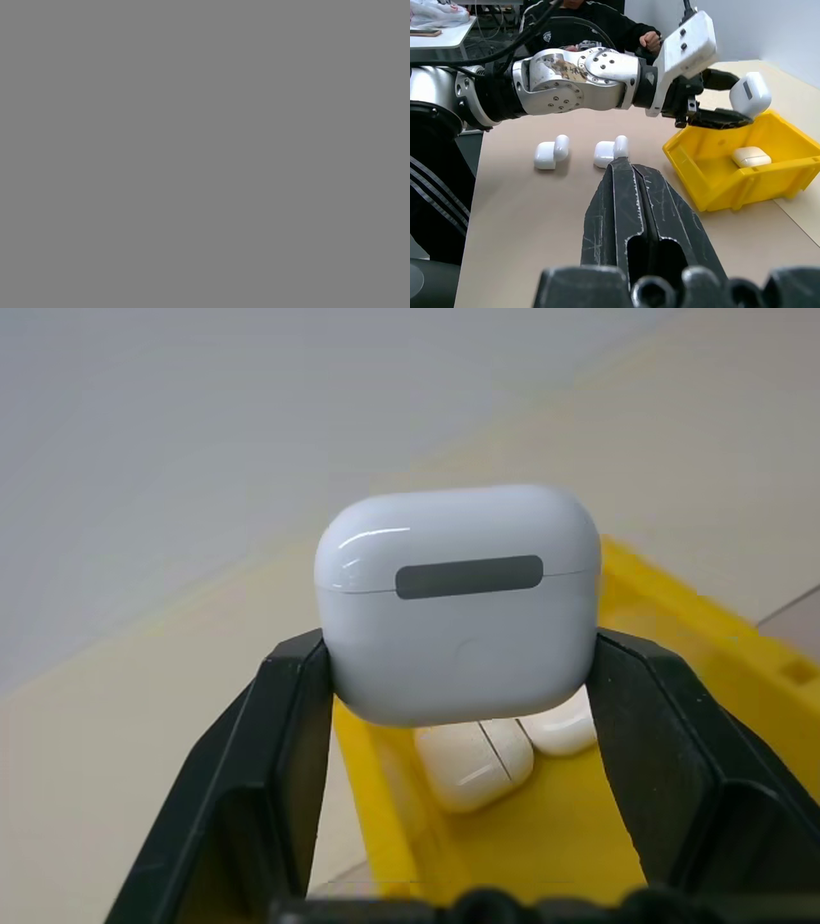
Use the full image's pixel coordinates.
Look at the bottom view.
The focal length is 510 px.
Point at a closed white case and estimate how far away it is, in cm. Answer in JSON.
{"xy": [459, 604], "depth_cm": 8.4}
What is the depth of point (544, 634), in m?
0.087
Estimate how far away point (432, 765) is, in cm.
20.1
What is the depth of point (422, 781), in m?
0.197
